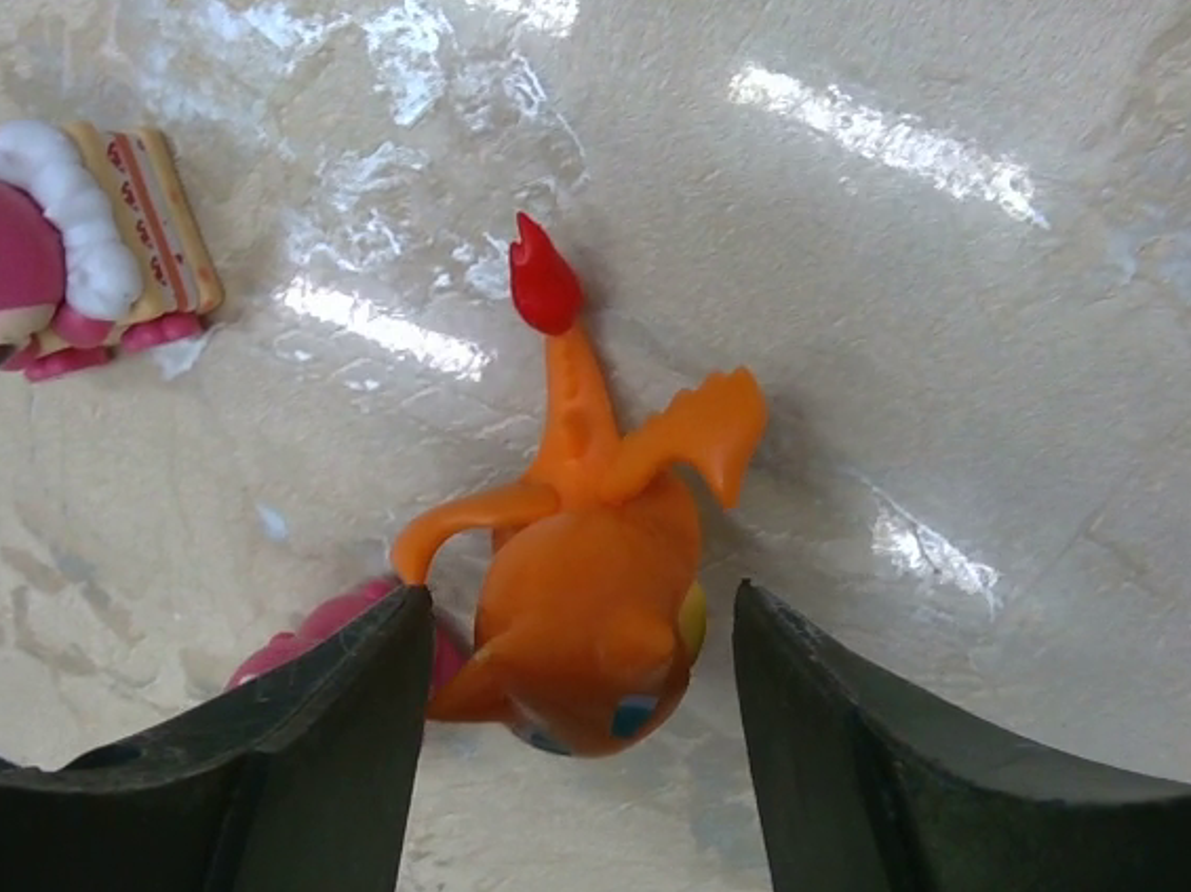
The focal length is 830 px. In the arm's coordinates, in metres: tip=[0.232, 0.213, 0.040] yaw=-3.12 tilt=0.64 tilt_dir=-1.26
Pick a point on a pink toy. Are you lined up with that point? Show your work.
Pink toy: pixel (53, 254)
Where the gripper would land if it went straight down: (580, 603)
Gap right in the picture ≈ -0.094 m
Gap up in the picture ≈ 0.061 m
Picture right, in the arm's axes = (cos(yaw), sin(yaw)) = (cos(-3.12), sin(-3.12)) = (-1.000, -0.022)
Picture up, in the arm's axes = (-sin(yaw), cos(yaw)) = (0.022, -1.000)
Move = gap right × picture right + gap up × picture up = -0.094 × (-1.000, -0.022) + 0.061 × (0.022, -1.000) = (0.095, -0.059) m
New position = tip + move = (0.232, 0.213) + (0.095, -0.059) = (0.327, 0.154) m
Length of the move = √(0.095² + (-0.059)²) = 0.112 m
Lined up (within 0.02 m)? 0.112 ≥ 0.02, so no
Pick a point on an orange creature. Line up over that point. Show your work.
Orange creature: pixel (593, 608)
Where the gripper would land if it went straight down: (580, 603)
Gap right in the picture ≈ 0.007 m
Gap up in the picture ≈ 0.010 m
Picture right, in the arm's axes = (cos(yaw), sin(yaw)) = (cos(-3.12), sin(-3.12)) = (-1.000, -0.022)
Picture up, in the arm's axes = (-sin(yaw), cos(yaw)) = (0.022, -1.000)
Move = gap right × picture right + gap up × picture up = 0.007 × (-1.000, -0.022) + 0.010 × (0.022, -1.000) = (-0.007, -0.010) m
New position = tip + move = (0.232, 0.213) + (-0.007, -0.010) = (0.225, 0.203) m
Length of the move = √((-0.007)² + (-0.010)²) = 0.012 m
Already lined up (within 0.02 m)? 0.012 < 0.02, so yes
